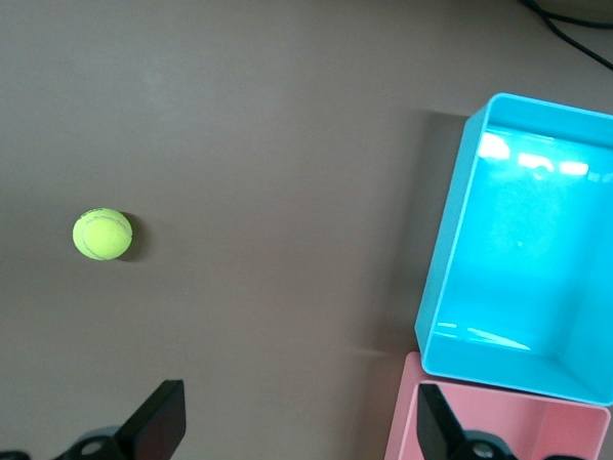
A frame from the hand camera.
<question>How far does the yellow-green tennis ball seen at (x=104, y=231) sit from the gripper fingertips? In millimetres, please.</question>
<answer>440 millimetres.</answer>
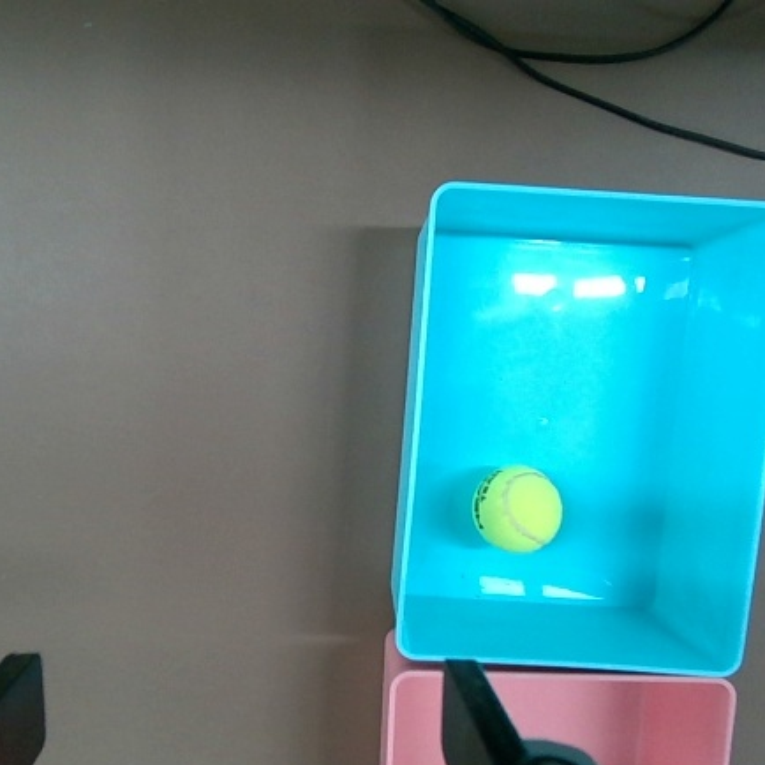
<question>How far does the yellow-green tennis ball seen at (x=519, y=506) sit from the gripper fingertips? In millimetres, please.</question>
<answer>373 millimetres.</answer>
